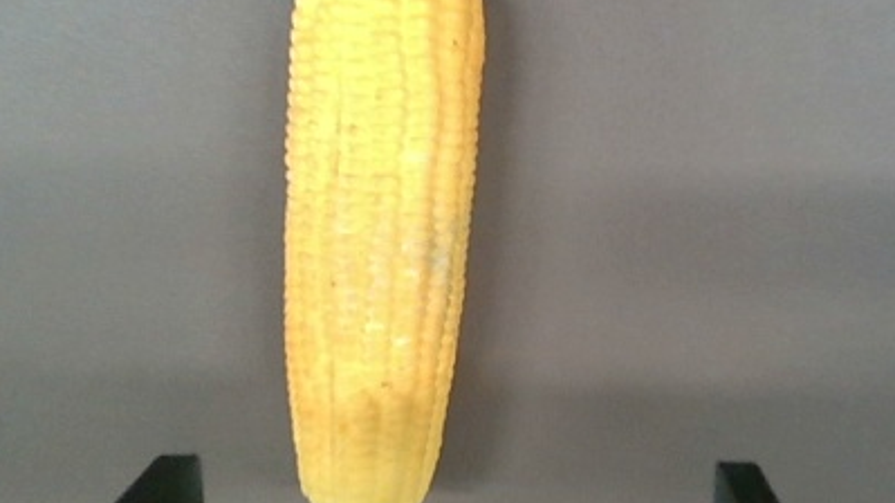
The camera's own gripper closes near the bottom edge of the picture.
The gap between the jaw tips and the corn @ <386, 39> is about 4.1 in.
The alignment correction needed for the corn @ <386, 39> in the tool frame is 0.8 in to the left and 3.3 in up.
